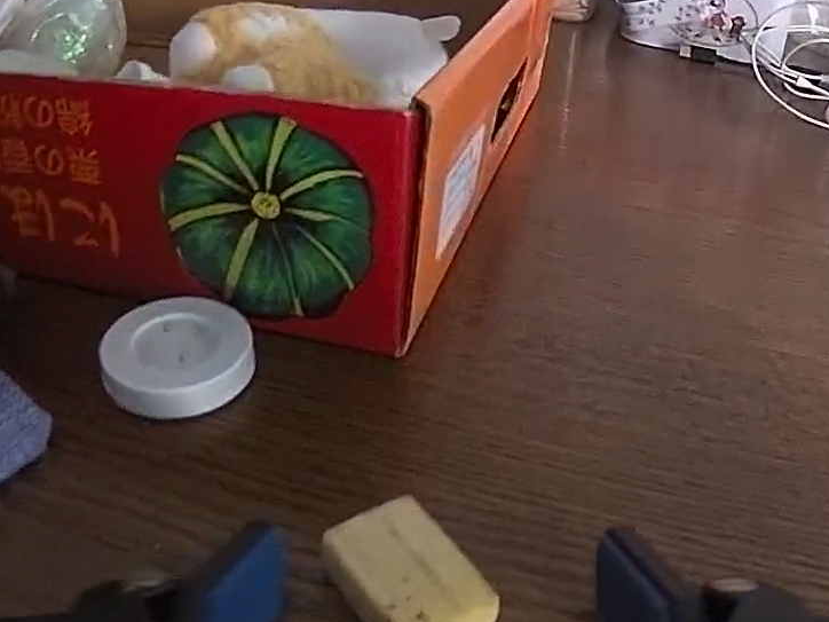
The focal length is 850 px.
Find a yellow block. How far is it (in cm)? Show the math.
Location: (403, 574)
Opposite edges: (361, 619), (455, 543)
Apparent size = sqrt((455 - 361)**2 + (619 - 543)**2) = 121 px
Physical size ~ 2.4 cm
Depth = focal length * physical size / apparent size = 850 * 2.4 / 121 = 16.9 cm
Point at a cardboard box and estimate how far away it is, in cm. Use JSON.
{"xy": [53, 171], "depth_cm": 21.8}
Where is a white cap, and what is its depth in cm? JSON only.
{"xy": [181, 356], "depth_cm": 21.0}
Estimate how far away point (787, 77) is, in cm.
44.8
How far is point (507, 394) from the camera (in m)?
0.223
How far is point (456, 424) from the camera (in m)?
0.213
